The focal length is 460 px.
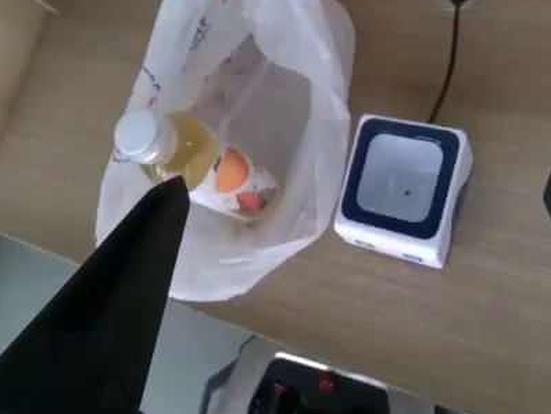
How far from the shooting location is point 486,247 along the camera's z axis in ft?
1.22

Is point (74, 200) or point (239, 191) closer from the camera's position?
point (239, 191)

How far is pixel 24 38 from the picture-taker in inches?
27.64

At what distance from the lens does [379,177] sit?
370 mm

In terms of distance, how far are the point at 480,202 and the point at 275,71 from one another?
0.857 feet

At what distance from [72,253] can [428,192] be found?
1.448 ft

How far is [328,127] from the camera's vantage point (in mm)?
416

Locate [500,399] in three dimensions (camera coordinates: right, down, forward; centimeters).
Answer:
(18.0, 15.4, 34.2)

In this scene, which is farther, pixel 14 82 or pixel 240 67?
pixel 14 82

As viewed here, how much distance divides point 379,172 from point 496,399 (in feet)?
0.68

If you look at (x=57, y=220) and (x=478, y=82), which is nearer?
(x=478, y=82)

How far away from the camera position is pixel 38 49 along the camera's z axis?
71.8cm

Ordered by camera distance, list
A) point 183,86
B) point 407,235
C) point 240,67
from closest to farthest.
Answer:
point 407,235
point 183,86
point 240,67

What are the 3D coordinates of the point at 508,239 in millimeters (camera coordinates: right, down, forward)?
(199, 28, 366)

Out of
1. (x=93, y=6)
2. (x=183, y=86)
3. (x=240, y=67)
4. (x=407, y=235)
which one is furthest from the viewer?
(x=93, y=6)

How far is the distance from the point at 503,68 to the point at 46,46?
63.7 centimetres

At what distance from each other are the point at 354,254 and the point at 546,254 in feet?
0.54

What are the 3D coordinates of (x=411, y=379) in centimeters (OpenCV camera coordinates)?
(11.6, 14.8, 37.6)

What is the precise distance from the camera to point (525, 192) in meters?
0.37

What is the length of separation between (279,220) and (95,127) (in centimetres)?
32.1

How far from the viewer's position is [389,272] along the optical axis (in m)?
0.41

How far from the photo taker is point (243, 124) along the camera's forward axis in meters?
0.51

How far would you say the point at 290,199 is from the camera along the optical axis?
44.6 cm
